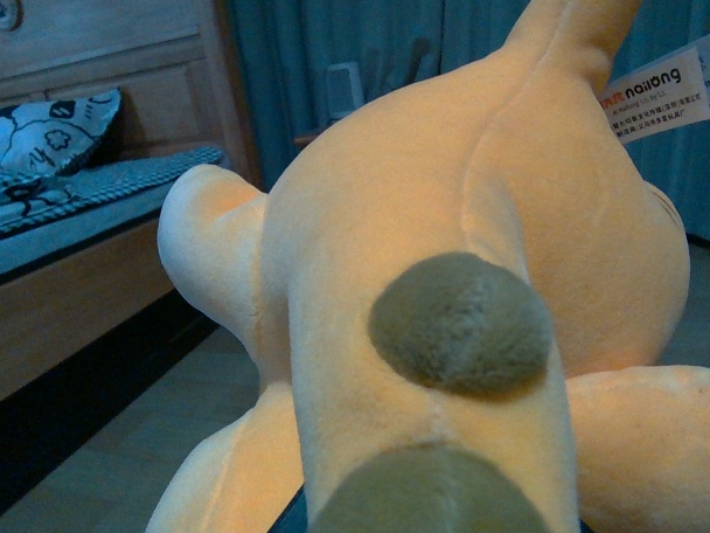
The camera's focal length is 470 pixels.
Is it the spot at pixel (645, 410) or the plush toy at (456, 289) that's farther from the camera?
Probably the spot at pixel (645, 410).
I want to know how far the spot at pixel (190, 248) is from the camera. A rough figure will do.
About 14 centimeters.
how far is the spot at pixel (540, 95) from the plush toy at (456, 289) in real life
A rough figure will do.
Around 8 centimeters, point to point.
Nearer to camera: the spot at pixel (363, 282), or the spot at pixel (540, 95)?
Pretty sure it's the spot at pixel (363, 282).
Estimate the distance between the camera and the spot at pixel (572, 59). A rough figure will do.
Maybe 13 centimeters.
